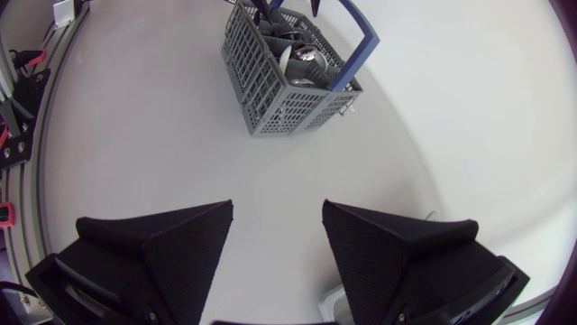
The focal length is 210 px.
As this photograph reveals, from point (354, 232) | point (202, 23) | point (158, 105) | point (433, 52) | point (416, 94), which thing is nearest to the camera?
point (354, 232)

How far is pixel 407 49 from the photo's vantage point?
53.2 cm

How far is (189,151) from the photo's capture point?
0.25m

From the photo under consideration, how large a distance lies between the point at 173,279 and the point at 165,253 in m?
0.01

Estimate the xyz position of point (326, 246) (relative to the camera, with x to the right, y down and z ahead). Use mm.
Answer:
(68, 138, 275)

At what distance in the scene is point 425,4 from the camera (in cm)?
41.3

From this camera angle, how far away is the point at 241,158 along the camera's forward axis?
0.28 metres

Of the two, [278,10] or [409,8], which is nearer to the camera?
[278,10]

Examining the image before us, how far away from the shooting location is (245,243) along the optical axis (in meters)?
0.23

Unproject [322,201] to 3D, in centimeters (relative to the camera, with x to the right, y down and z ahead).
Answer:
(6.5, 7.7, 30.9)

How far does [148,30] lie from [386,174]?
61.3 cm

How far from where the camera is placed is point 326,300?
0.20 m

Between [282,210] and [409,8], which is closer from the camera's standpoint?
[282,210]

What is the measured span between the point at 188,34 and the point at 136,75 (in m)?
0.16

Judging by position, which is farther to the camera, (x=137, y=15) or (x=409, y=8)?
(x=409, y=8)

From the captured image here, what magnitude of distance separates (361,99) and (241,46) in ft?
1.24

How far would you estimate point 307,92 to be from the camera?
230 millimetres

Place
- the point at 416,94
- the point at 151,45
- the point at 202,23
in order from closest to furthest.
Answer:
1. the point at 151,45
2. the point at 202,23
3. the point at 416,94

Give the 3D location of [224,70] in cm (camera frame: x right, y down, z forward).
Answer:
(-10.2, -14.7, 34.2)

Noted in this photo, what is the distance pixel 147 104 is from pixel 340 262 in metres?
0.30

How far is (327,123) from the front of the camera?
15.80 inches

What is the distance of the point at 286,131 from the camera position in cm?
31.9

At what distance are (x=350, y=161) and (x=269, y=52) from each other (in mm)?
257
